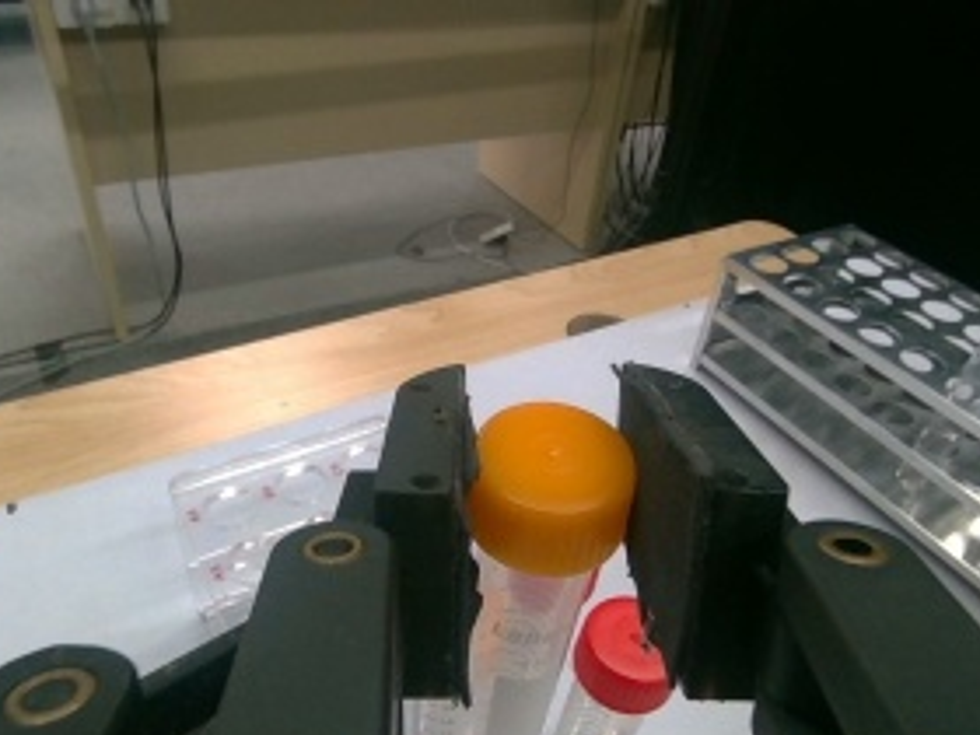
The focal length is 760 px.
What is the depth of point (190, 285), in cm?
173.7
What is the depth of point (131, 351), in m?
1.54
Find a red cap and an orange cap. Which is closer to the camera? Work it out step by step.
Red cap: pixel (617, 659), depth ≈ 14.5 cm
Orange cap: pixel (554, 484), depth ≈ 9.6 cm
Compare the depths: 9.6 < 14.5
Closer: orange cap
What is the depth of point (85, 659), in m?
0.06
